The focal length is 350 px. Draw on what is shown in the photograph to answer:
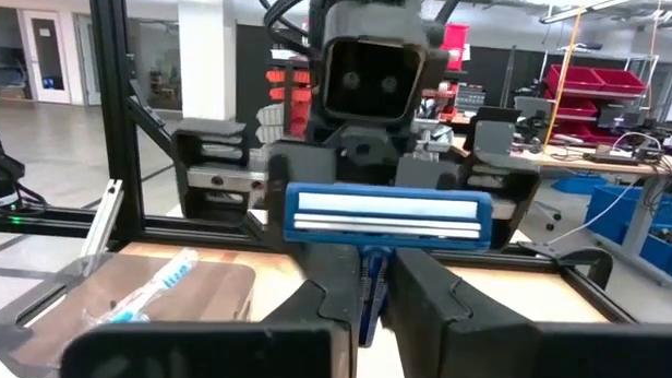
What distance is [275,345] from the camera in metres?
0.04

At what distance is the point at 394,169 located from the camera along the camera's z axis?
0.18 m

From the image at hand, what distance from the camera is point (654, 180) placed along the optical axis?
7.886 feet

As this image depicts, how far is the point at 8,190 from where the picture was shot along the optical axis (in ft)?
1.92

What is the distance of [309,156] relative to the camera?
6.28 inches

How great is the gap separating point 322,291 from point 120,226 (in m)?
0.60

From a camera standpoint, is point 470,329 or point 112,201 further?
point 112,201

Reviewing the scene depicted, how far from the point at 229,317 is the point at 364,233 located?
388 mm

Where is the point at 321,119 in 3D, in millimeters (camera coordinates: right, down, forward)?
(-8, -36, 185)

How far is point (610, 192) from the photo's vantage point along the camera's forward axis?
9.321 feet

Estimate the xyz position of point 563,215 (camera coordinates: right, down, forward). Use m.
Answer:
(2.098, 0.247, 3.225)

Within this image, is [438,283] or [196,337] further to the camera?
[438,283]

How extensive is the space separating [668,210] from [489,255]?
9.592 feet

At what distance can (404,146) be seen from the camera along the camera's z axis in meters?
0.19

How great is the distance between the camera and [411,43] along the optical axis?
0.515 ft

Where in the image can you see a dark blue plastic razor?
(387, 219)

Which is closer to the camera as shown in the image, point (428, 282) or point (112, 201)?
point (428, 282)

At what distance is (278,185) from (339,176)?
35 millimetres
